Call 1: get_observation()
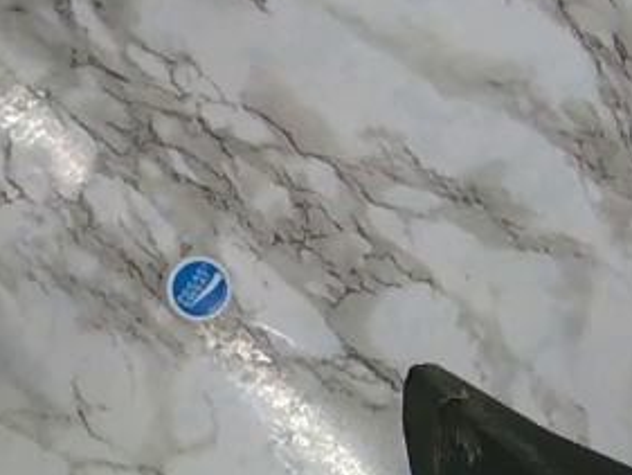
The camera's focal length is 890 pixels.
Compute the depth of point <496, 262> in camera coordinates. About 17.3 inches.
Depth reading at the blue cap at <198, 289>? About 15.7 inches.
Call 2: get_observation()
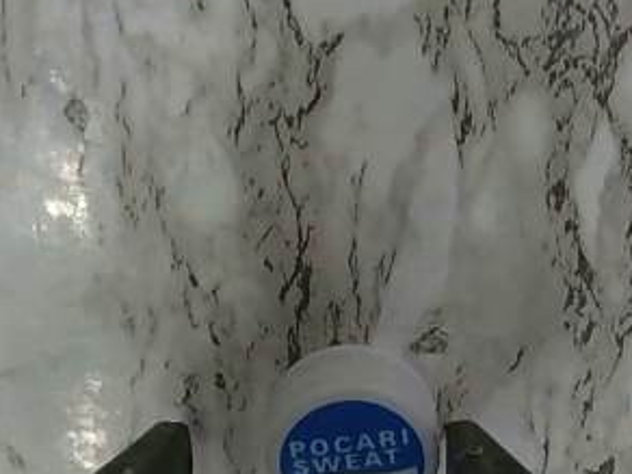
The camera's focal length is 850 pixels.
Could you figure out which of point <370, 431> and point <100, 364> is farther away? Point <100, 364>.
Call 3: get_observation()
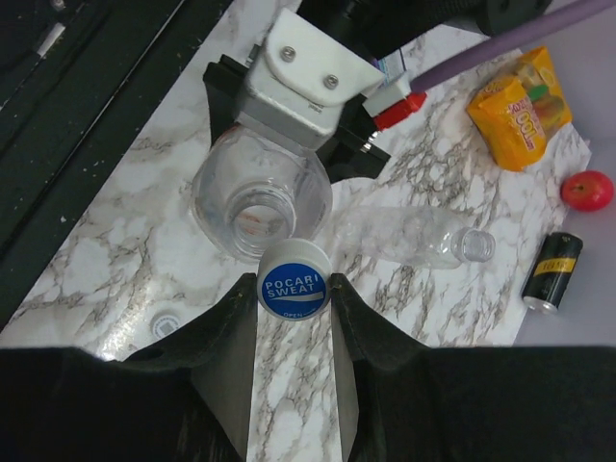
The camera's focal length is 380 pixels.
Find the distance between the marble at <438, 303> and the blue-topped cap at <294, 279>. About 20.3 inches.
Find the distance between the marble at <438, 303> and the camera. About 23.5 inches.
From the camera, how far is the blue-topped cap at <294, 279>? About 5.4 inches.
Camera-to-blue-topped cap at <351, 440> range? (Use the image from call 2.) About 5.2 inches.
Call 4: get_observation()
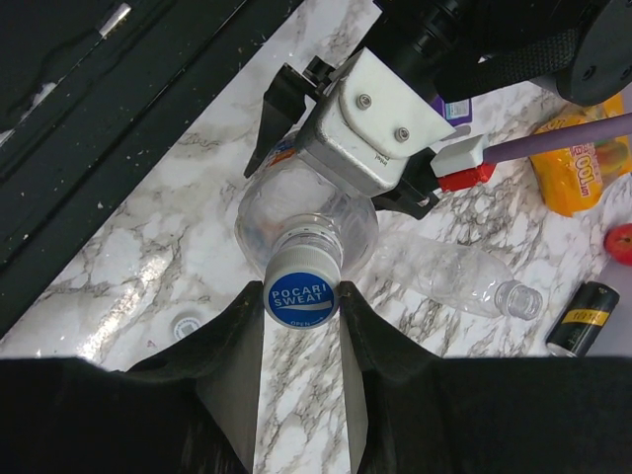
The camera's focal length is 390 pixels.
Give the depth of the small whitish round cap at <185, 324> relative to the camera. About 16.0 inches.
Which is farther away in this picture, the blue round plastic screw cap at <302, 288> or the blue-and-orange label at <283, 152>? The blue-and-orange label.
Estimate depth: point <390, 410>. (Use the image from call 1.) About 16.6 inches.
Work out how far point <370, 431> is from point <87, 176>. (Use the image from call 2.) About 2.4 inches.
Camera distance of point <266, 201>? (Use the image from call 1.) About 16.2 inches.
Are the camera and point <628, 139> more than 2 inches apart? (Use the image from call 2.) Yes.
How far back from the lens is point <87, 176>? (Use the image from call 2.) About 5.6 inches.
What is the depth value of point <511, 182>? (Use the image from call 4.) About 22.9 inches.
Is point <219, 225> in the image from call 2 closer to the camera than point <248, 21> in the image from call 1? Yes.
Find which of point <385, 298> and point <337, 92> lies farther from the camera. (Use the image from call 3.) Point <385, 298>.
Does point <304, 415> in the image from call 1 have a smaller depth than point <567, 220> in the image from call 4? Yes.
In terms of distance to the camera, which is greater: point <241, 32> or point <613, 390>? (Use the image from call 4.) Point <241, 32>.
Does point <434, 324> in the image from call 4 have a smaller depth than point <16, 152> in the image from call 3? No.
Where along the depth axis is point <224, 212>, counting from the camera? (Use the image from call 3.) About 6.8 inches.
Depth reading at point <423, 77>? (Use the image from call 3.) About 5.5 inches.
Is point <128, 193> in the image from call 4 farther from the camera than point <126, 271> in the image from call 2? Yes.
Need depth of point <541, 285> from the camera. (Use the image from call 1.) About 17.5 inches.
